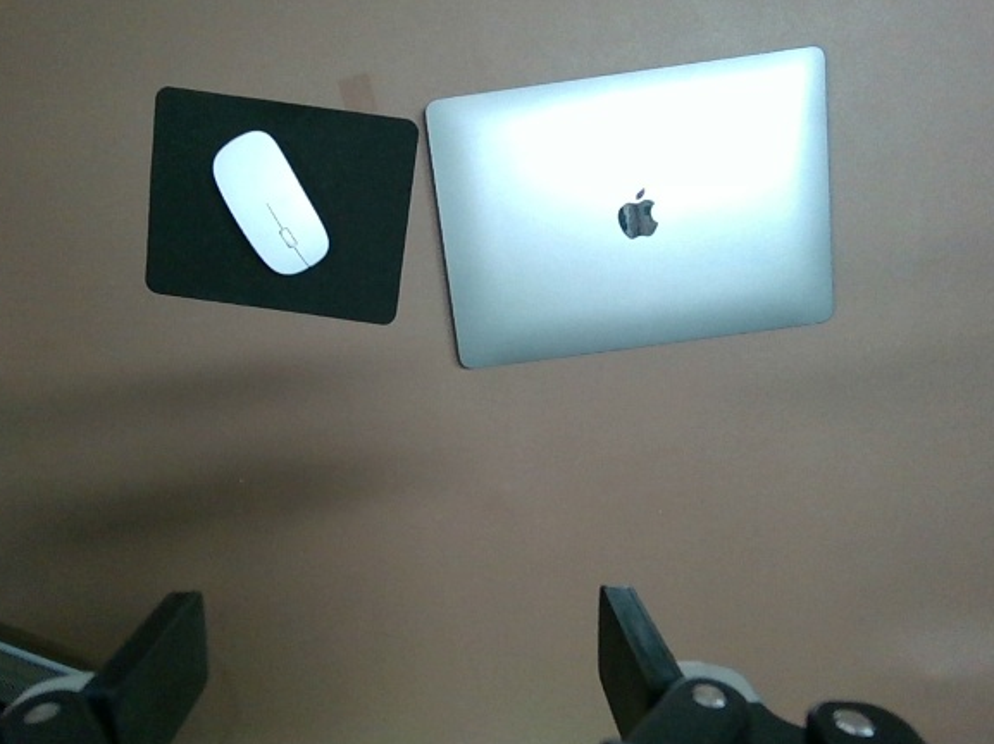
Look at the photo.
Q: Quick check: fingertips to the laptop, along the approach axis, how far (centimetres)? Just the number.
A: 37.0
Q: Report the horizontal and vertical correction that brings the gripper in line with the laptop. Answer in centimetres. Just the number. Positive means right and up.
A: [15.9, 14.3]
